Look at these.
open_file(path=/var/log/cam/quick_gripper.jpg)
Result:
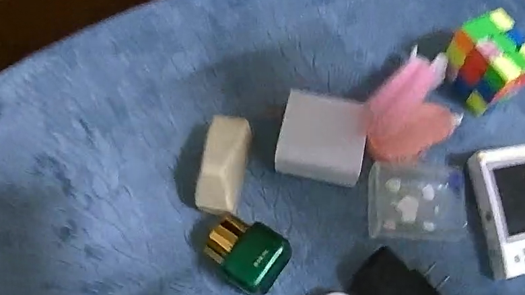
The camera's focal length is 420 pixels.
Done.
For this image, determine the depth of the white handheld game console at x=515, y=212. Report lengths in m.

0.234

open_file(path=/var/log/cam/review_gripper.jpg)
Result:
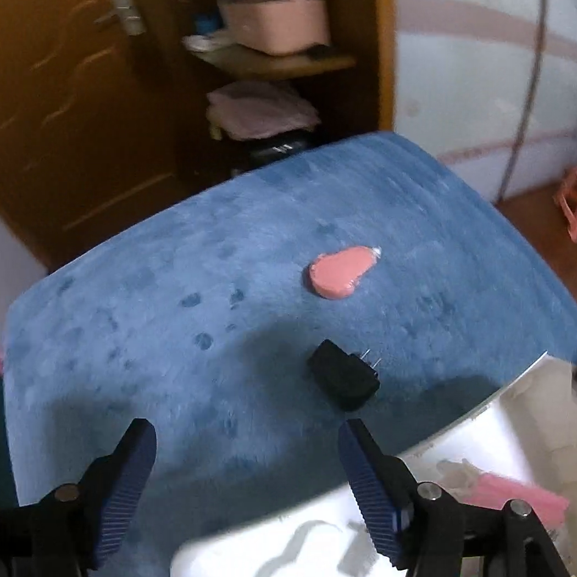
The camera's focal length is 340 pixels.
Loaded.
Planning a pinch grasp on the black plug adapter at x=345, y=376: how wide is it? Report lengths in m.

0.041

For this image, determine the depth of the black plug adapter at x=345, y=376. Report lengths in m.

0.255

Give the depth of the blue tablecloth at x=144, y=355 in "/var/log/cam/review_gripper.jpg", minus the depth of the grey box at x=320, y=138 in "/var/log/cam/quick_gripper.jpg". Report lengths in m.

0.071

